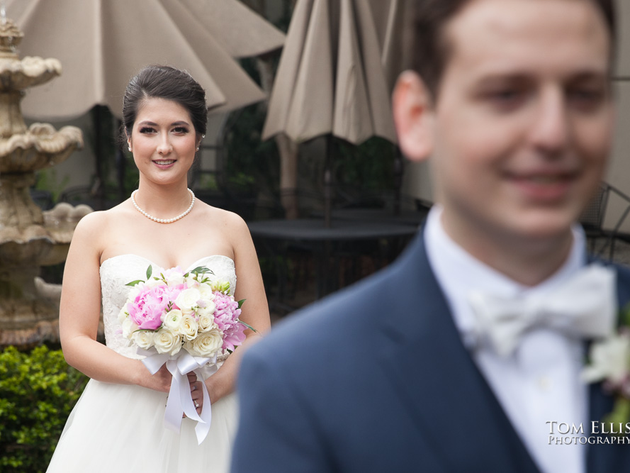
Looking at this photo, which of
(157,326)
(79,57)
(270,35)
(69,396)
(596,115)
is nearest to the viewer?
(596,115)

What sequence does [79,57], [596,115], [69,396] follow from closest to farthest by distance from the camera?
[596,115]
[69,396]
[79,57]

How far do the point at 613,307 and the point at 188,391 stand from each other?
1.88m

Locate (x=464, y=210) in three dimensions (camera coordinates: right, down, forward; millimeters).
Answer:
(212, -36, 1137)

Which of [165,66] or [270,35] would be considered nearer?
[165,66]

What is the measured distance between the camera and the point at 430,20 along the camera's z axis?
1.14m

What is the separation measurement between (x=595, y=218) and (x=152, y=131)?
5.83 m

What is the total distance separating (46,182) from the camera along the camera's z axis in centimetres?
1105

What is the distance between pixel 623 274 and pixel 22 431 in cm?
368

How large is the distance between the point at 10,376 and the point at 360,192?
6285mm

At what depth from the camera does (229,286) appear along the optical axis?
288 centimetres

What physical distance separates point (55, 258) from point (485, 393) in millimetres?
4652

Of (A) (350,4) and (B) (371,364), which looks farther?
(A) (350,4)

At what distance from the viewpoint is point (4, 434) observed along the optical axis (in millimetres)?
4222

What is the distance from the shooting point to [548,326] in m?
1.17

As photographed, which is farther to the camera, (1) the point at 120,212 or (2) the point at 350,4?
(2) the point at 350,4

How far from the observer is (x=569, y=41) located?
3.48ft

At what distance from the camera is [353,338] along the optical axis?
1.21 m

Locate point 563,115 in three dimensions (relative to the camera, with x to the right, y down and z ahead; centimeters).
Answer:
(32, -16, 105)

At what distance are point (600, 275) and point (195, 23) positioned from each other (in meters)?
6.07

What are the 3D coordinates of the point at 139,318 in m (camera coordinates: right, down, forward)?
(-0.58, 0.27, 2.68)

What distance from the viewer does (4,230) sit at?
16.9 ft

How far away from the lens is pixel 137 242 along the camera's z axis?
2.98 meters
